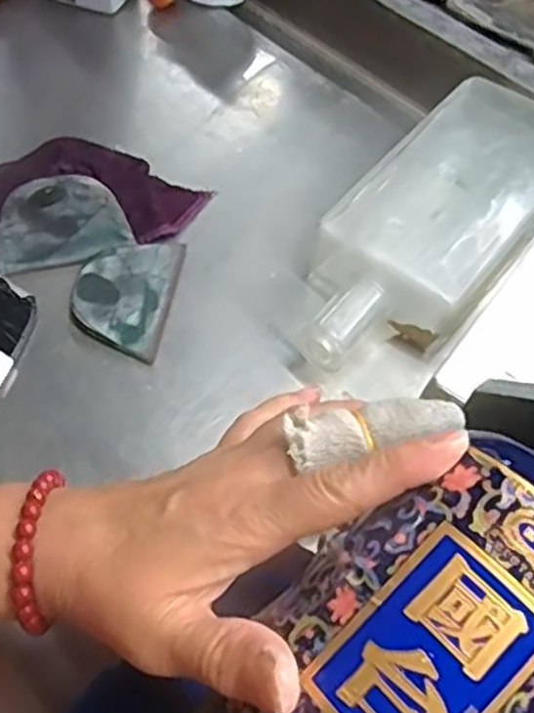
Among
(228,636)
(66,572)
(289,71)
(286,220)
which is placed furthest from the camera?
(289,71)

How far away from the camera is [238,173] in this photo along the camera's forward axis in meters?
0.512

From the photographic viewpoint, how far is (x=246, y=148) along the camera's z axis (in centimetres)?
52.4

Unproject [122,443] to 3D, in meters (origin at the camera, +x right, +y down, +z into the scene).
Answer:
(-0.079, 0.047, 0.412)

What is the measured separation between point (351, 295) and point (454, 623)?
8.38 inches

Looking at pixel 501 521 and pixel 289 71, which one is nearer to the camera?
pixel 501 521

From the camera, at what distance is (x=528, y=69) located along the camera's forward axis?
20.30 inches

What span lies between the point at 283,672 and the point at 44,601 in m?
0.097

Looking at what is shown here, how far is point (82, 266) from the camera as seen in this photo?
452mm

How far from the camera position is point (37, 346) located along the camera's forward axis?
0.432 metres

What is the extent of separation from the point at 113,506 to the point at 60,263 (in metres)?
0.216

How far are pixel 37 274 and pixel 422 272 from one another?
226 millimetres

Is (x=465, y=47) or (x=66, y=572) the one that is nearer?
(x=66, y=572)

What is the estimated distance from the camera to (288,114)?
544 mm

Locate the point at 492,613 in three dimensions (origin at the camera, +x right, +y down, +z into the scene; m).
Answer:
(0.065, 0.075, 0.240)

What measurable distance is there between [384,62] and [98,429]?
1.143 ft

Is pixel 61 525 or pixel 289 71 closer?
pixel 61 525

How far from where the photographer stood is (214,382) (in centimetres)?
42.7

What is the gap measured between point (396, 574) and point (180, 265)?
0.870 feet

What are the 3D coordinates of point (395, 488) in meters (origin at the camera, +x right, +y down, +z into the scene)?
(0.042, 0.043, 0.267)

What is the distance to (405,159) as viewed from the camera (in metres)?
0.454

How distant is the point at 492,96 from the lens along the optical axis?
19.29 inches

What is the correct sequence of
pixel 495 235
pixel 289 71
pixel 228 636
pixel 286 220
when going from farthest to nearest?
pixel 289 71 > pixel 286 220 > pixel 495 235 > pixel 228 636
